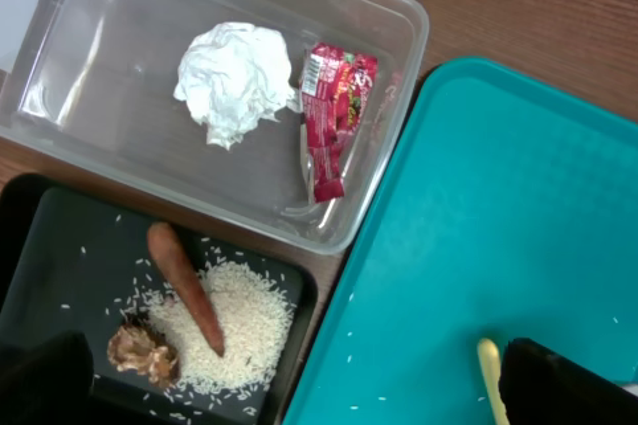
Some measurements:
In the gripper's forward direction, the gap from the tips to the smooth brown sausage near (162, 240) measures 23.7 centimetres.
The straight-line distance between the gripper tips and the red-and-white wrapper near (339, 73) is 30.8 centimetres.
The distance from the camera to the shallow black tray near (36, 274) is 38.1 centimetres.
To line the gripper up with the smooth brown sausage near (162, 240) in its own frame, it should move 11.4 centimetres left and 11.4 centimetres down.
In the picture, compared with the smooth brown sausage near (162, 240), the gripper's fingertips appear lower.
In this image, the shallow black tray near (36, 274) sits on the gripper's left.
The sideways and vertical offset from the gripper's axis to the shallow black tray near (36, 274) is 23.4 centimetres left and 15.3 centimetres down.
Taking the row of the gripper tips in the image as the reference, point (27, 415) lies below it.
